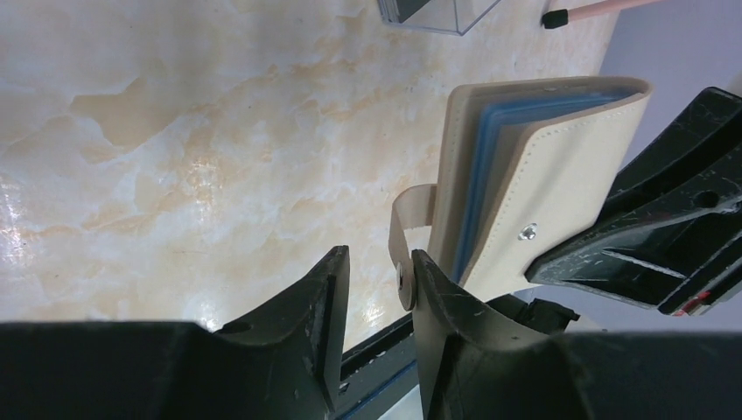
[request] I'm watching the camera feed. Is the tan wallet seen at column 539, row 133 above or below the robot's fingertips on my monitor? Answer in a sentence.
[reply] The tan wallet seen at column 539, row 133 appears above the robot's fingertips in the picture.
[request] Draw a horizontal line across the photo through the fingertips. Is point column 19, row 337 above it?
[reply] No.
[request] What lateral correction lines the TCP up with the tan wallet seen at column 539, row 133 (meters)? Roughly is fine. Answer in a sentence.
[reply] The lateral move that lines the hand up with the tan wallet seen at column 539, row 133 is 0.05 meters to the right.
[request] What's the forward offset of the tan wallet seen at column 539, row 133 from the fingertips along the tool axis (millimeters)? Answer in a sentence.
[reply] Depth-wise, along the approach, the tan wallet seen at column 539, row 133 lies in front of the fingers by 8 millimeters.
